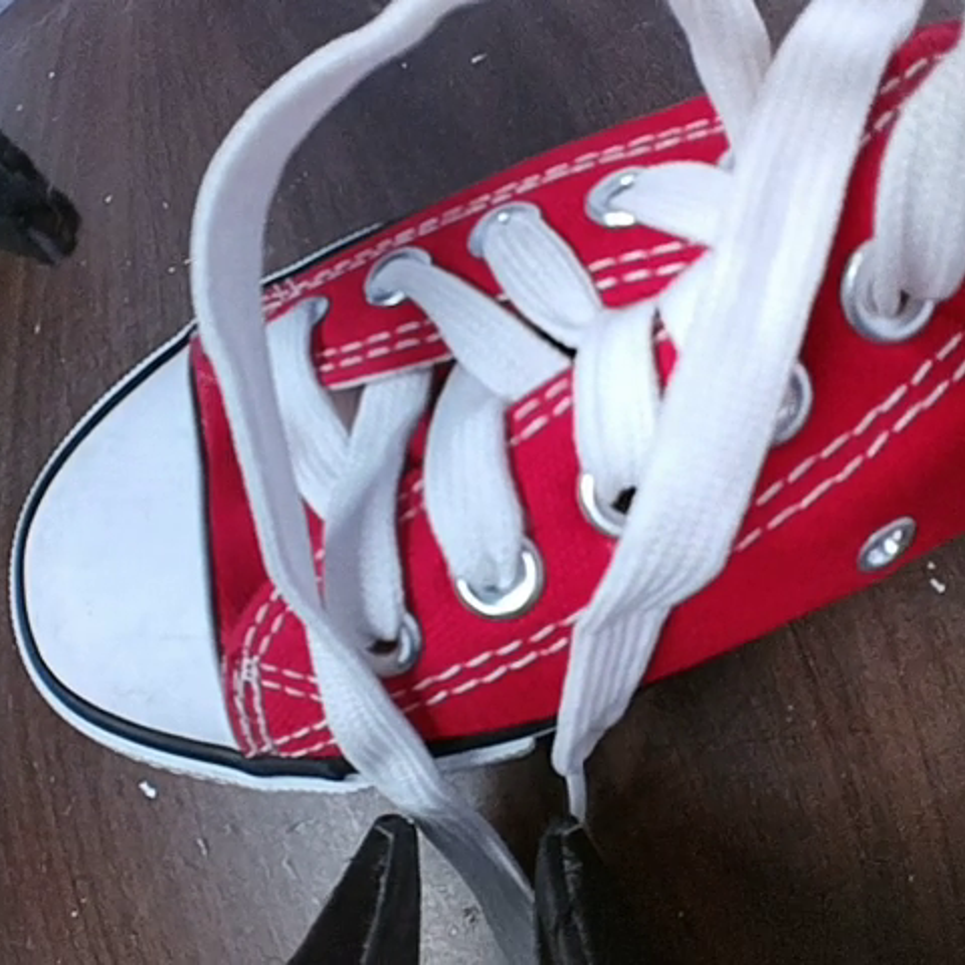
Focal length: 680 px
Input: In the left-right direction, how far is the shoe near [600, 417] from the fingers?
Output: Roughly 1.1 cm right for the shoe near [600, 417].
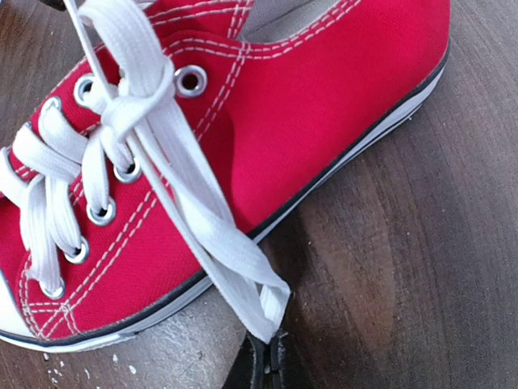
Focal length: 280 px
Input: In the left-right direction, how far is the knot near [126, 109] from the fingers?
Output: Roughly 3.2 cm left for the knot near [126, 109].
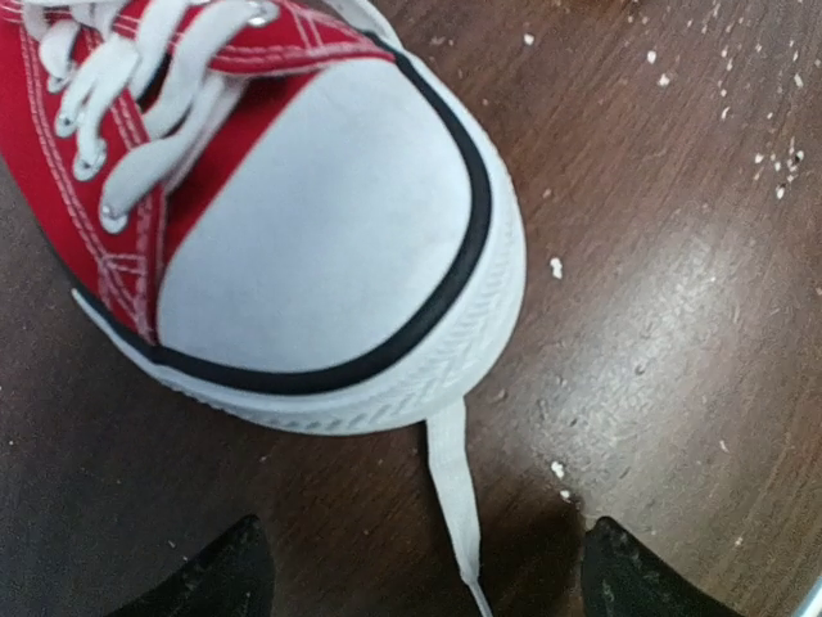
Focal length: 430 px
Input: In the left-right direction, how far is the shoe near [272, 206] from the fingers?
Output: Roughly 2.4 cm left for the shoe near [272, 206].
